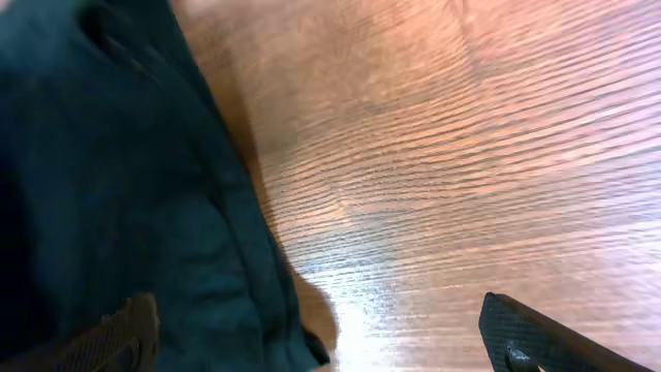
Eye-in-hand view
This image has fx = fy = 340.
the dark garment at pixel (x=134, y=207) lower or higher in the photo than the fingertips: higher
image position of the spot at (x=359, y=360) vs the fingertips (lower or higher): lower
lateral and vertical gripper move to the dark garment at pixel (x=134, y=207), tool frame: 12 cm left; 3 cm down
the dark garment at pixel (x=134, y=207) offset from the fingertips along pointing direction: 11 cm
